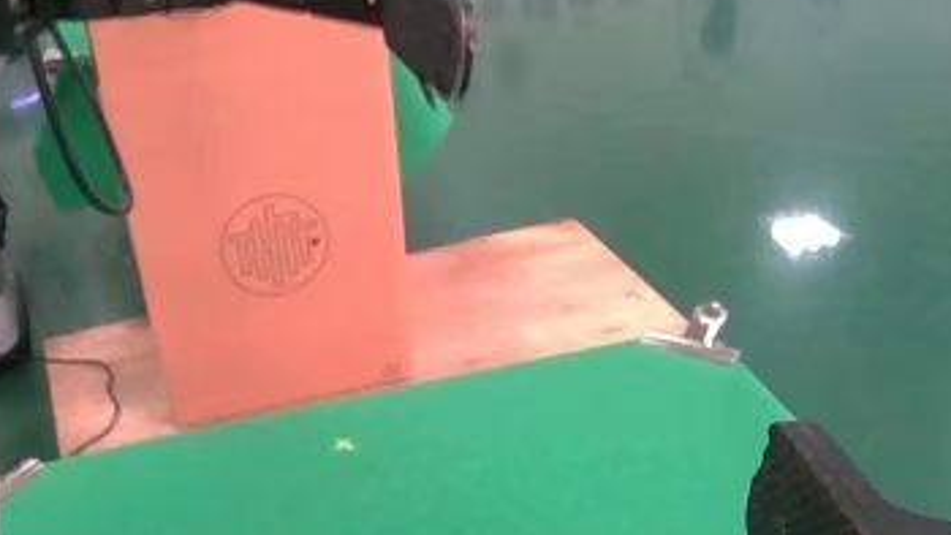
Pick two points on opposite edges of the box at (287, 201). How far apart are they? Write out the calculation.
Physical size ≈ 37.6 cm
Opposite edges: (132, 224), (398, 186)
Size in pixels = sqrt((398 - 132)^2 + (224 - 186)^2) = 269 px
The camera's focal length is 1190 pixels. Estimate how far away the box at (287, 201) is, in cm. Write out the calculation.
Distance = focal length * physical size / size in pixels = 1190 * 37.6 / 269 = 166.3 cm
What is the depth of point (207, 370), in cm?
180.9
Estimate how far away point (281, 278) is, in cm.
171.9
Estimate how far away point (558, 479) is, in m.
0.814
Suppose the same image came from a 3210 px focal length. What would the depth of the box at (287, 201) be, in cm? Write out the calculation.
Distance = focal length * physical size / size in pixels = 3210 * 37.6 / 269 = 448.7 cm
